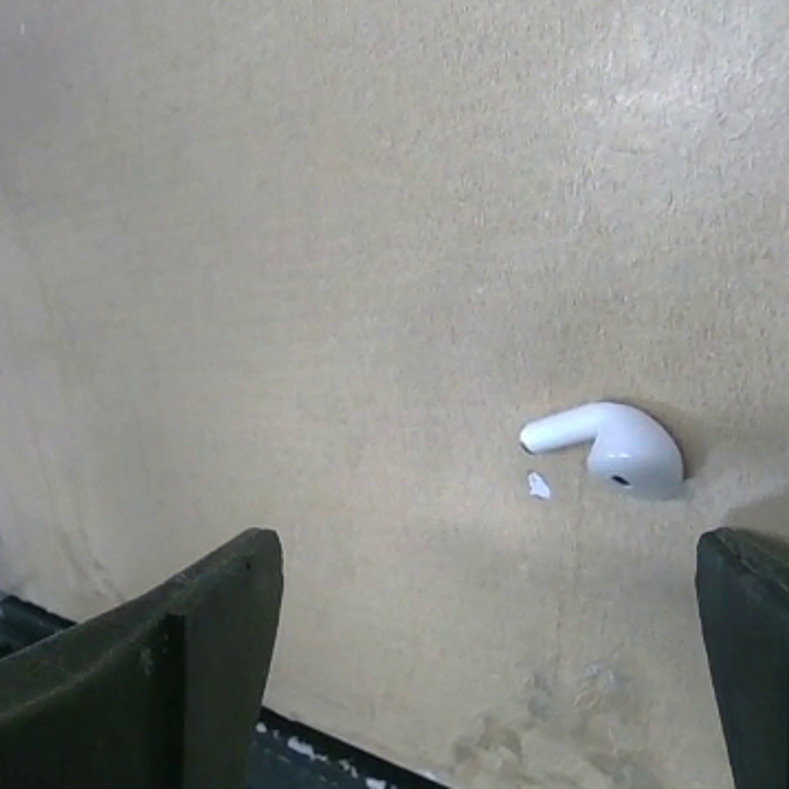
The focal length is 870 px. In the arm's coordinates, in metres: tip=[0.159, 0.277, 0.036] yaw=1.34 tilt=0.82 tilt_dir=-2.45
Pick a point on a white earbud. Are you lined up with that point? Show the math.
White earbud: at (636, 456)
Spot straight below the gripper: (577, 495)
Offset right in the picture ≈ 0.017 m
Offset up in the picture ≈ 0.017 m
Picture right, in the arm's axes = (cos(yaw), sin(yaw)) = (cos(1.34), sin(1.34)) = (0.229, 0.973)
Picture up, in the arm's axes = (-sin(yaw), cos(yaw)) = (-0.973, 0.229)
Move = offset right × picture right + offset up × picture up = 0.017 × (0.229, 0.973) + 0.017 × (-0.973, 0.229) = (-0.013, 0.020) m
New position = tip + move = (0.159, 0.277) + (-0.013, 0.020) = (0.146, 0.297) m
Distance to move = √((-0.013)² + 0.020²) = 0.024 m
Lined up (within 0.02 m)? 0.024 ≥ 0.02, so no
